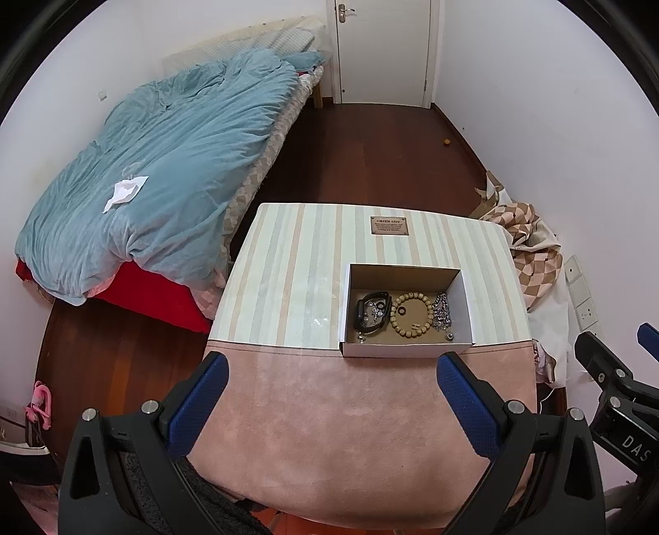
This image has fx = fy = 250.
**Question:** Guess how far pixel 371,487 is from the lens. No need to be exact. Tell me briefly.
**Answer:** Maybe 0.25 m.

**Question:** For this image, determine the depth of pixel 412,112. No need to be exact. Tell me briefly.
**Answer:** Its depth is about 1.83 m.

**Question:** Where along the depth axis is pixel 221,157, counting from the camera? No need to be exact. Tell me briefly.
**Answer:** Its depth is about 0.48 m.

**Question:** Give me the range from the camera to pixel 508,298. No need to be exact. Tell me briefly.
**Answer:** Looks like 0.39 m.

